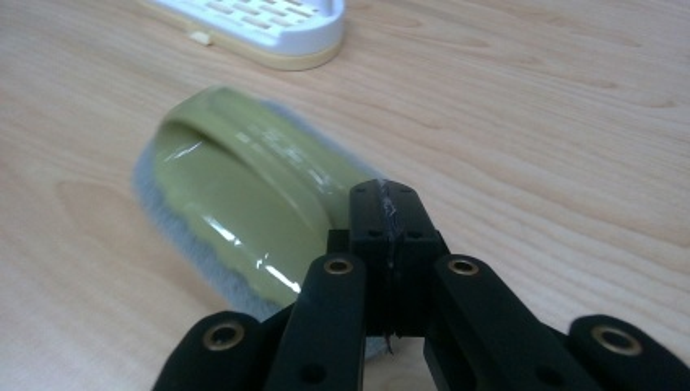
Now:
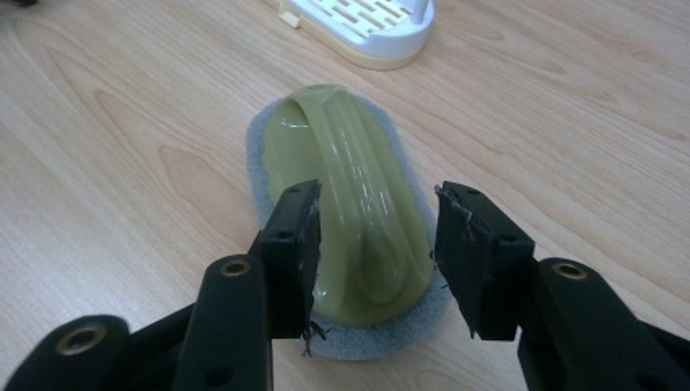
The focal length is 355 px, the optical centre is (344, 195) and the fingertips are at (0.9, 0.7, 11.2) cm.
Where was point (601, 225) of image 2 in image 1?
[556, 180]
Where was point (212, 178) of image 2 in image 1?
[121, 206]
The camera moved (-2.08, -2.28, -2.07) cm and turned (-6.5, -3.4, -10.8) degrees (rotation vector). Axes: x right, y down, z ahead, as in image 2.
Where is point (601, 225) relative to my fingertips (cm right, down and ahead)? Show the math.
Same point in image 1: (556, 180)
Lens distortion: small
With the camera's turn undone = (556, 180) rotated by (6.5, 3.4, 10.8) degrees = (590, 182)
Shift in y = 182 − 225 = -43 px
Pixels from centre = 182 − 195 = -13 px
Depth = (focal length × move down − pixels from centre × move ahead) ÷ shift = (355 × (-2.28) − (-13) × (-2.07)) ÷ (-43) = (-809.4 − 26.91) ÷ (-43) = -836.31 ÷ (-43) = 19.4 cm
Right of the camera ≈ 14.2 cm
Down from the camera ≈ 1.7 cm
Offset = (right, down, depth) − fingertips = (14.2, 1.7, 19.4) − (0.9, 0.7, 11.2) = (13.3, 1.0, 8.2) cm
Is that point where the fingertips would close? no
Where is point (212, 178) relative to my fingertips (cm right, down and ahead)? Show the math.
Same point in image 1: (121, 206)
Lens distortion: small
With the camera's turn undone = (121, 206) rotated by (6.5, 3.4, 10.8) degrees = (153, 127)
Shift in x = 153 − 212 = -59 px
Pixels from centre = 153 − 344 = -191 px
Depth = (focal length × move right − pixels from centre × move ahead) ÷ shift = (355 × (-2.08) − (-191) × (-2.07)) ÷ (-59) = (-738.4 − 395.37) ÷ (-59) = -1133.77 ÷ (-59) = 19.2 cm
Right of the camera = (x − centre x) × depth ÷ focal length = (212 − 344) × 19.2 ÷ 355 = -7.1 cm
Down from the camera = (y − centre y) × depth ÷ focal length = (178 − 195) × 19.2 ÷ 355 = -0.9 cm
Offset = (right, down, depth) − fingertips = (-7.1, -0.9, 19.2) − (0.9, 0.7, 11.2) = (-8.0, -1.6, 8.0) cm
Is that point where the fingertips would close? no
